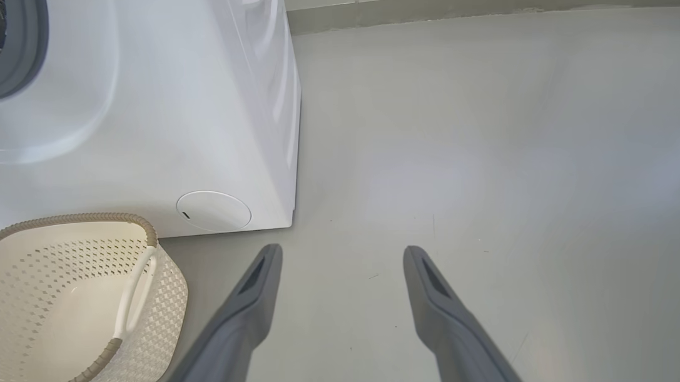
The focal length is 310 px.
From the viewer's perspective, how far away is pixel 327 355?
39.0cm

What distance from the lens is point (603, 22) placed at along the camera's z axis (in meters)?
0.841

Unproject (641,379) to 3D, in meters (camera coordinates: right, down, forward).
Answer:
(0.354, 0.221, 0.338)

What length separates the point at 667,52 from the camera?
28.77 inches

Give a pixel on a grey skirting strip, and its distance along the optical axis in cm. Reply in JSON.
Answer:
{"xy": [496, 4], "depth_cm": 89.3}

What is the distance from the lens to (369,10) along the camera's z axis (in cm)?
88.4

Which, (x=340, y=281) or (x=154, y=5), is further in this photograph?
(x=340, y=281)

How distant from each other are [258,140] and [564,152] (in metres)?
0.545

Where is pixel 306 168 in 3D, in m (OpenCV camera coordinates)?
(-0.066, -0.043, 0.597)

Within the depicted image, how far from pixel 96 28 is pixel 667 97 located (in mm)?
981

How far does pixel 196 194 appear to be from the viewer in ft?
1.376

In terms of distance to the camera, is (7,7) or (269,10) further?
(269,10)

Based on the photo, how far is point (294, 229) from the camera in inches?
20.30

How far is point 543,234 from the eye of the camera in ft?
1.535

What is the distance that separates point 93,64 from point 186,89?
0.305ft

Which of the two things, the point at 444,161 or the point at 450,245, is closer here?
the point at 450,245

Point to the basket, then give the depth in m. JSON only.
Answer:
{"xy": [57, 219], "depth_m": 0.397}

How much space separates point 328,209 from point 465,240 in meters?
0.226

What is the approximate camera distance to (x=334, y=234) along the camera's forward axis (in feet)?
1.649
